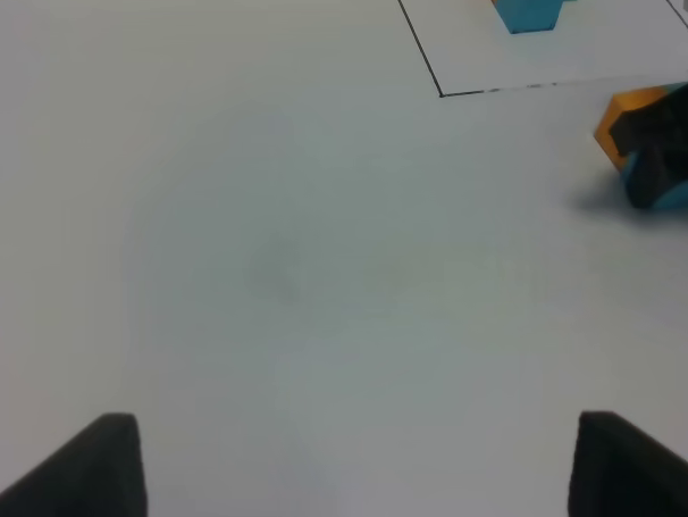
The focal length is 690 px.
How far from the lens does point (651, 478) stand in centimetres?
9.8

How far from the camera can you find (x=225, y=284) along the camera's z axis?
41.7cm

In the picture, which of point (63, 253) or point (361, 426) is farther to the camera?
point (63, 253)

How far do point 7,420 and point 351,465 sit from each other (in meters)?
0.18

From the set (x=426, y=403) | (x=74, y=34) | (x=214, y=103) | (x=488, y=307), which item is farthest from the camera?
(x=74, y=34)

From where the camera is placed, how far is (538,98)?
0.54 m

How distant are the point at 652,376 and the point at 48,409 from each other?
0.33 metres

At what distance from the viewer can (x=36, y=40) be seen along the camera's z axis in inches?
21.49

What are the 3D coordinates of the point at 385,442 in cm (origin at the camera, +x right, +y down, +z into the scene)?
(2.2, 9.7, 36.1)

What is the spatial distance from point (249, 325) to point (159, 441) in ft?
0.27

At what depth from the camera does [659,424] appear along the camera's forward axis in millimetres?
377

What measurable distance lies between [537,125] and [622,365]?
20.3 cm

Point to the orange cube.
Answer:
[626, 106]

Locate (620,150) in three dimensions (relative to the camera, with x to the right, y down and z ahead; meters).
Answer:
(0.184, -0.072, 0.463)

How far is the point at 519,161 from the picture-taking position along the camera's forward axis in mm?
497

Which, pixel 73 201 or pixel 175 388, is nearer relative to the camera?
pixel 175 388

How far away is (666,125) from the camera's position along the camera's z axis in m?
0.43

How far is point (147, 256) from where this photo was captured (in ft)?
1.40
